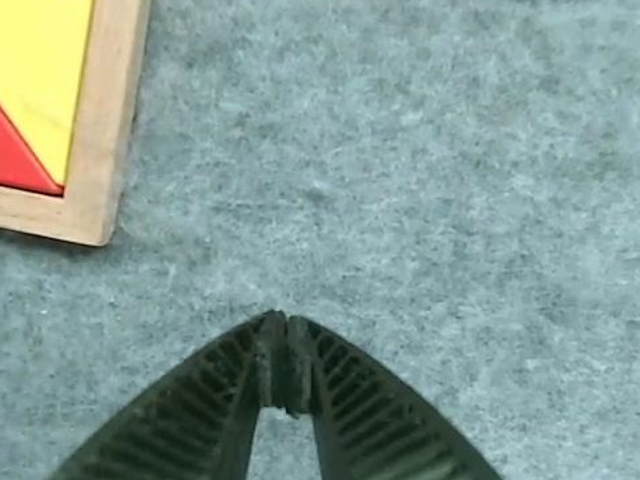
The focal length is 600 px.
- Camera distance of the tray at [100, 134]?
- 14.1 centimetres
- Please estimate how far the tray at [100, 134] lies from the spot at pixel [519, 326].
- 11.5 centimetres
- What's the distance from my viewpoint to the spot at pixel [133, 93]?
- 14.5 centimetres
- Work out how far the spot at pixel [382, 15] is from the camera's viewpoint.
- 14.4 centimetres
